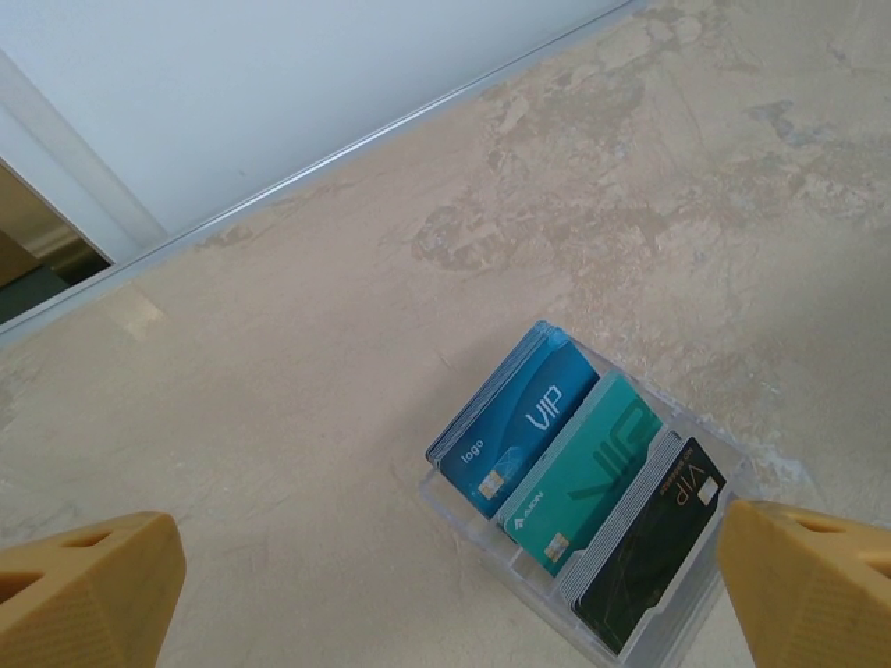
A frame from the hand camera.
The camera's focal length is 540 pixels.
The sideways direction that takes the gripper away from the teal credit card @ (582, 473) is left.
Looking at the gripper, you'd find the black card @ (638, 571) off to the right in this shot.
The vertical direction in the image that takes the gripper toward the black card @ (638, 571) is down.
